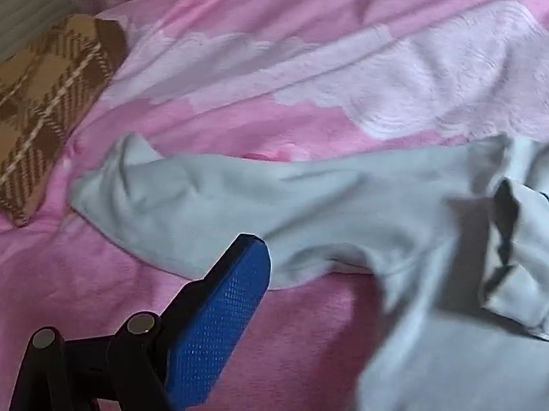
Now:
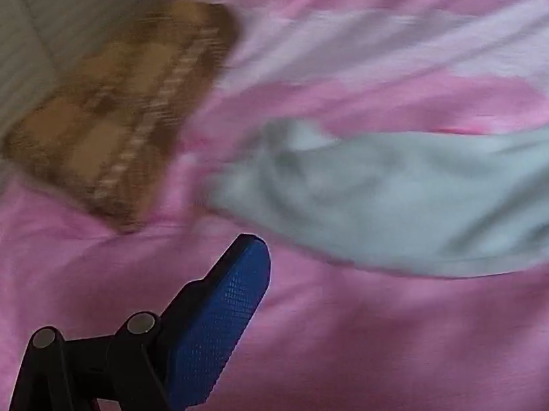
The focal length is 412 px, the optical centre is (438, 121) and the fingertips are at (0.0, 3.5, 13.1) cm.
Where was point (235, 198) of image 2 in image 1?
[87, 201]
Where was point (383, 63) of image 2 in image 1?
[227, 87]
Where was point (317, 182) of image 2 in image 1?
[138, 193]
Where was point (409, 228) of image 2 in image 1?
[199, 239]
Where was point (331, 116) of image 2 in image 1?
[171, 134]
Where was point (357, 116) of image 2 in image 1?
[191, 136]
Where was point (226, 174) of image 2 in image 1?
[84, 179]
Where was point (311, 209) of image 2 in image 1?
[132, 216]
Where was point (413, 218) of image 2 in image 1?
[204, 231]
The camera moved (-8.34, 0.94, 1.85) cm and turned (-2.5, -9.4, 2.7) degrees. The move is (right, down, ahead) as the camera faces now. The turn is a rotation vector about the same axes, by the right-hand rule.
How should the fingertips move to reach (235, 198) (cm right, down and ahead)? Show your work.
In image 1: (87, 201)
Lens distortion: too large to triangulate
Depth ≈ 23.0 cm
Right of the camera ≈ -12.6 cm
Down from the camera ≈ 4.8 cm
From the fingertips = (right, down, depth) - fingertips = (-12.6, 4.8, 23.0) - (0.0, 3.5, 13.1) = (-12.6, 1.3, 9.9) cm
Between the fingers? no
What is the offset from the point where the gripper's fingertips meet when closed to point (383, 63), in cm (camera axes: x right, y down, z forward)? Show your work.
In image 1: (227, 87)
Lens distortion: too large to triangulate
Depth ≈ 31.2 cm
Right of the camera = (x - centre x) * depth / focal length = (383 - 438) * 31.2 / 412 = -4.2 cm
Down from the camera = (y - centre y) * depth / focal length = (63 - 121) * 31.2 / 412 = -4.4 cm
From the fingertips = (right, down, depth) - fingertips = (-4.2, -4.4, 31.2) - (0.0, 3.5, 13.1) = (-4.2, -7.9, 18.1) cm
Between the fingers? no
